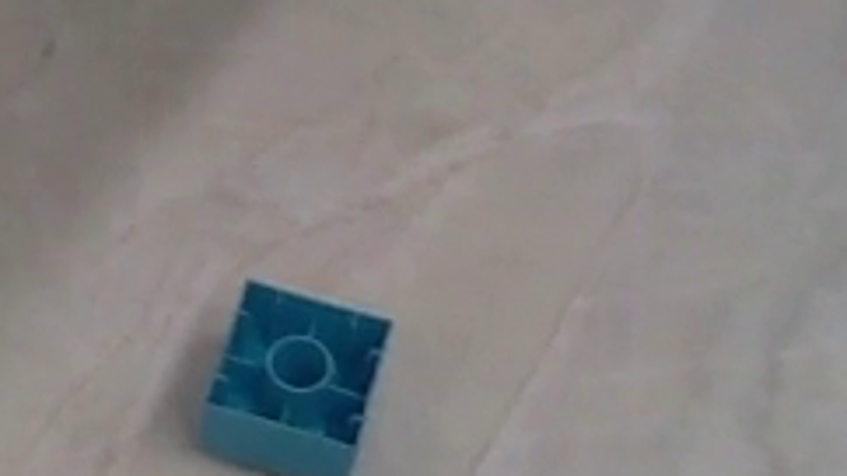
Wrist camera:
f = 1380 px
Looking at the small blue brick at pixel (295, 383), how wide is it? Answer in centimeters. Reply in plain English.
I'd say 3.0 cm.
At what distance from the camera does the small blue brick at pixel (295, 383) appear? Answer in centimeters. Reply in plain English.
Roughly 28.4 cm from the viewpoint.
